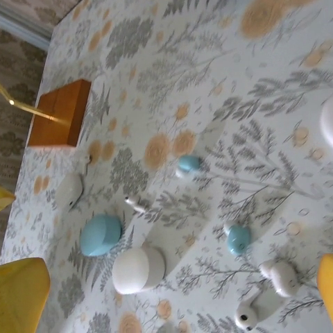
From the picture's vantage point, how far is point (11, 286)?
78 millimetres

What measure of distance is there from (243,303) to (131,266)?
11.2 cm

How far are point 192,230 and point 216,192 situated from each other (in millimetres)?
43

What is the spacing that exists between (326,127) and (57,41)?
0.715 metres

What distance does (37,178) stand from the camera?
574 millimetres

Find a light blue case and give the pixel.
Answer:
(100, 235)

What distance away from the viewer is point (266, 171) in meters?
0.209

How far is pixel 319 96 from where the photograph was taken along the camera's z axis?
0.191 metres

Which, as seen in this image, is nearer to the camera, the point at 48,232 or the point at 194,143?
the point at 194,143

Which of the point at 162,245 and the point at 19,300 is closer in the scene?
the point at 19,300

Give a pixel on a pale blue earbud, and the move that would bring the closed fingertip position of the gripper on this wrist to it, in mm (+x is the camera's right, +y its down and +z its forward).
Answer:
[239,238], offset (48, 18, 107)

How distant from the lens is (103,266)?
13.31 inches

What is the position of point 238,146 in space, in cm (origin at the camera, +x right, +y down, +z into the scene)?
(6.3, -1.7, 23.3)

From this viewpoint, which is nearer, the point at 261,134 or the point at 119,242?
the point at 261,134

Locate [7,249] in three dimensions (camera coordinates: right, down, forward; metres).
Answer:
(-0.354, 0.184, 0.616)

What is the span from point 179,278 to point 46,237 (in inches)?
12.63

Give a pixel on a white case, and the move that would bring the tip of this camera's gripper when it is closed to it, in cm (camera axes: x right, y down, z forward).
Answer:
(138,269), offset (-3.2, 6.2, 16.4)

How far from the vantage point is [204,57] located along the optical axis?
0.950ft

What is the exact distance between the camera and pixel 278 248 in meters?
0.190

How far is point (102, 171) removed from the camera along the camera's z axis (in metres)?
0.391
